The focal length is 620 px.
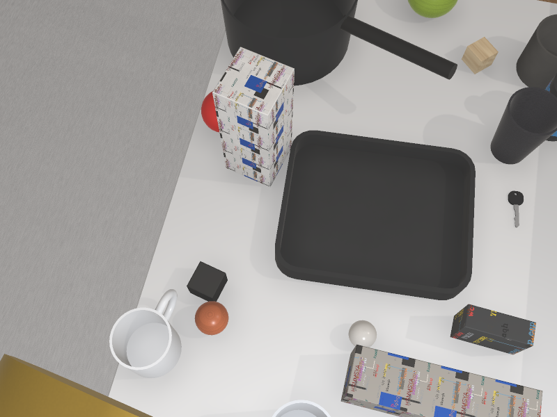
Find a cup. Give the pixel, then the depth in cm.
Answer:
(530, 117), 85.9 cm

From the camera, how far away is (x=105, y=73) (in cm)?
172.1

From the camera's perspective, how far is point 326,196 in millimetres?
866

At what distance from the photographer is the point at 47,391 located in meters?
0.194

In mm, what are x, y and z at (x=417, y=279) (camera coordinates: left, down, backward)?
(-185, 95, -820)

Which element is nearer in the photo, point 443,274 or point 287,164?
point 443,274

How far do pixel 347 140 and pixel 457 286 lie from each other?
0.251 m

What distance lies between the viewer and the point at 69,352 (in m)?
1.430

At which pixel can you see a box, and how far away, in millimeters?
(431, 389), 703 millimeters

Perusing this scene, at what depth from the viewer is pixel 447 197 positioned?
2.839 ft

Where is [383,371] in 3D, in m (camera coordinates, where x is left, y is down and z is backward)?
(-0.121, 0.188, -0.710)

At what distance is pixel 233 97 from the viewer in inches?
27.53

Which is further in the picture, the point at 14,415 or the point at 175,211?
the point at 175,211

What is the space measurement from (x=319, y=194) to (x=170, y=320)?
0.873 ft

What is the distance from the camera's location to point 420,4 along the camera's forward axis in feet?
3.090

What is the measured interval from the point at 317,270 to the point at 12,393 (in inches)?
23.95

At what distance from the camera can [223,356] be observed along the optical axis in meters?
0.785

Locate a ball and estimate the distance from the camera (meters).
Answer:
(362, 333), 0.761 meters

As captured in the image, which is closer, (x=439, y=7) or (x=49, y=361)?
(x=439, y=7)

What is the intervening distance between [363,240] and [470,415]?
0.261 m
